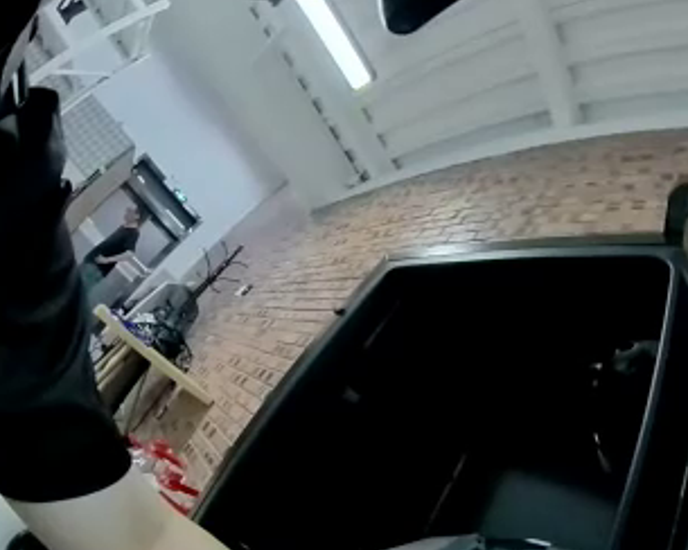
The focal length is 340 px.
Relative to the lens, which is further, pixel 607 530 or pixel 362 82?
pixel 362 82

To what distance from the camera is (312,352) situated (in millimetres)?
380

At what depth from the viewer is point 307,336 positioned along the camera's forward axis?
1316 millimetres

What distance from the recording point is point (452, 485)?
0.441 m

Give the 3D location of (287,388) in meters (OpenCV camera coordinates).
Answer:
(-0.063, 0.114, 0.353)

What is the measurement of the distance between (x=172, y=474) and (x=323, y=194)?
2.471 m

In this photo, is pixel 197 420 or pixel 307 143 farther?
pixel 307 143

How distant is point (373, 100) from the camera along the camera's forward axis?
2.477 meters

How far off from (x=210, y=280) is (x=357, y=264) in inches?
66.71

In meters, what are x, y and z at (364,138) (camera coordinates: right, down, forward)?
(0.113, -1.041, 2.691)

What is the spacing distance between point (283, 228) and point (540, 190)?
2300mm

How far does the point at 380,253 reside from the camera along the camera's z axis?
1492 millimetres

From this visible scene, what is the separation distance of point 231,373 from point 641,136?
204.1cm

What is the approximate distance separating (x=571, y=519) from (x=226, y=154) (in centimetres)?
489.3

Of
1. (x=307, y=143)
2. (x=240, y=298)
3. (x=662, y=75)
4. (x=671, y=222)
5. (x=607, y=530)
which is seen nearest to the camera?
(x=671, y=222)

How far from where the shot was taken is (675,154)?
0.842 meters

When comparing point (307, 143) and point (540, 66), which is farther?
point (307, 143)

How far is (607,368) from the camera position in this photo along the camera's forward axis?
18.5 centimetres

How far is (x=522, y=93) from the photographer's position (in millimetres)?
1671

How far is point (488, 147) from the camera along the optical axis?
1.743 m

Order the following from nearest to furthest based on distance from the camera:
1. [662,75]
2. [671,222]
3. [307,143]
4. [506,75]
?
[671,222] → [662,75] → [506,75] → [307,143]

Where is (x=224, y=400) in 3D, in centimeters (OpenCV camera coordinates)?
(-51.0, 47.9, 138.5)

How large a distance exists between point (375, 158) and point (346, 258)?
1.329m
